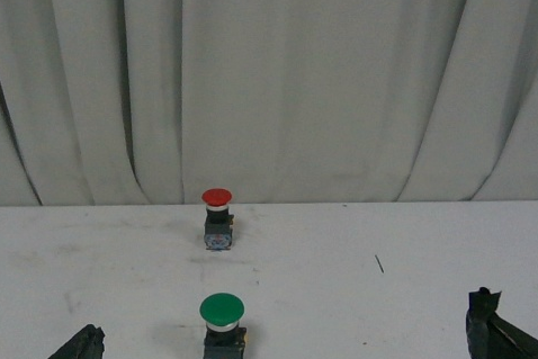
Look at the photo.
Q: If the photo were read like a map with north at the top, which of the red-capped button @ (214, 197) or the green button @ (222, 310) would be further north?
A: The red-capped button.
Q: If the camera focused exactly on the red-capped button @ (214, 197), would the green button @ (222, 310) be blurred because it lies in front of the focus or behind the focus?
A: In front of the focus.
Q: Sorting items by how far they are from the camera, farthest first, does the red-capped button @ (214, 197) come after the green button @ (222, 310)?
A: No.
